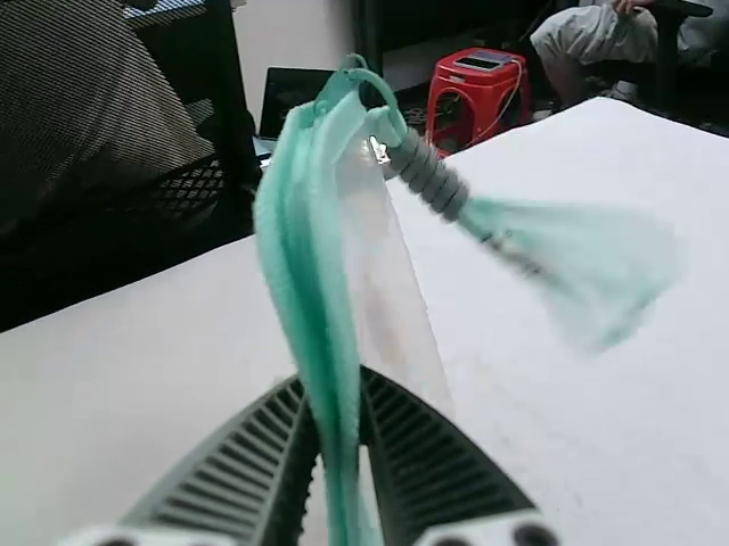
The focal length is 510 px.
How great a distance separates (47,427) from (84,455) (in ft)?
0.140

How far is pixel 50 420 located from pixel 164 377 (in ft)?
0.252

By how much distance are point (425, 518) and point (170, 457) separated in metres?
0.277

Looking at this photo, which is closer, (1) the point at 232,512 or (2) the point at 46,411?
(1) the point at 232,512

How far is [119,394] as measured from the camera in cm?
36.0

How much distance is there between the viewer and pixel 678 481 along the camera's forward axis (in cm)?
27.6

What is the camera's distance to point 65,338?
0.412 meters

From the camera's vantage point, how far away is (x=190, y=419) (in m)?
0.337

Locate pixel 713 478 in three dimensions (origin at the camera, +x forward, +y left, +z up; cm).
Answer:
(27.6, -18.8, -11.0)

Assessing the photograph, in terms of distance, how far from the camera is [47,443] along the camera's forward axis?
0.335 metres

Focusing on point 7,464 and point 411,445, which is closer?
point 411,445

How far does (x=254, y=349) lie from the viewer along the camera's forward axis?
379mm

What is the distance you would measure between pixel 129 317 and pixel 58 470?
0.134m

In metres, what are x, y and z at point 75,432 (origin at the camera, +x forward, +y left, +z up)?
(0.339, 0.189, -0.104)

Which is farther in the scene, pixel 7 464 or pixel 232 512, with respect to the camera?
pixel 7 464

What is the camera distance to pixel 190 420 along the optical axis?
13.27 inches

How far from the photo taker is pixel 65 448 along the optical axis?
33.1 centimetres
